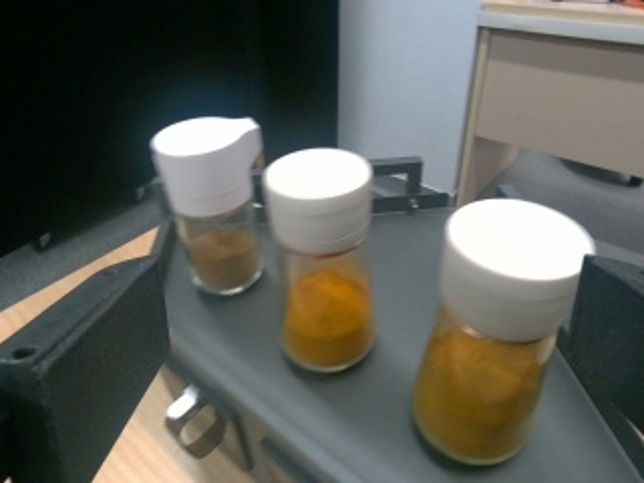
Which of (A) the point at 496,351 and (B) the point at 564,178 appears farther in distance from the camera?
(B) the point at 564,178

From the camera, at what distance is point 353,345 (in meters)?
0.28

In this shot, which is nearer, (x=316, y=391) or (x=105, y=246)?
(x=316, y=391)

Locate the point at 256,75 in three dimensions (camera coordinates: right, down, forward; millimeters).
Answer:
(-252, -642, 1696)

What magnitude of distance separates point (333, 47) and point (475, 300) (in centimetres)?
183.9

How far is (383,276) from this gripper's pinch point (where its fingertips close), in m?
0.25

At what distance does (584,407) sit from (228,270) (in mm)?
255

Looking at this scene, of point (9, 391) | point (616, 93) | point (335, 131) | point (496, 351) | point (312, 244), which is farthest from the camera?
point (335, 131)

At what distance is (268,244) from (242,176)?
101mm

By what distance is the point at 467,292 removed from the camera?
0.612 feet

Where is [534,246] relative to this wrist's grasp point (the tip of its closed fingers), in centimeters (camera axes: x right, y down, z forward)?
(7.9, -0.4, 7.0)

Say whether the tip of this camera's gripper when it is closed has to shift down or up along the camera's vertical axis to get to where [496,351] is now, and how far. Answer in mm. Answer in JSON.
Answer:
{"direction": "down", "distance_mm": 42}

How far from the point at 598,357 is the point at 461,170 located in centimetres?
177.4

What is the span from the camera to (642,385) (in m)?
0.08

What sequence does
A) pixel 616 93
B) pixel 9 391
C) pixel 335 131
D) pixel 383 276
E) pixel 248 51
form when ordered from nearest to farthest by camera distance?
pixel 9 391 → pixel 383 276 → pixel 616 93 → pixel 248 51 → pixel 335 131

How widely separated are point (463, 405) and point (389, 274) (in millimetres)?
159

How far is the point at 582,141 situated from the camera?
125.4 centimetres

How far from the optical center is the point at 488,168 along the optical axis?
1934 mm

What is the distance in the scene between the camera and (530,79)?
1.26 metres

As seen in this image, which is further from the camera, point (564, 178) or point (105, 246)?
point (564, 178)

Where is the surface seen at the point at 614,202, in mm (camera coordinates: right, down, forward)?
(1313, -175, 1927)

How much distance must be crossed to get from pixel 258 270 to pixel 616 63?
3.896 ft

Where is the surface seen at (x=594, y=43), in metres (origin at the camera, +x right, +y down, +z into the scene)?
(0.699, -0.508, 1.101)

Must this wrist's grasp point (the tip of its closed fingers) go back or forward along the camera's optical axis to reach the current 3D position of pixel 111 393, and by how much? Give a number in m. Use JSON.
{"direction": "back", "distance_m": 0.036}

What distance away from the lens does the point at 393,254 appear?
38.3 cm

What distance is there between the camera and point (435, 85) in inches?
64.57

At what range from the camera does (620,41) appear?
1.05m
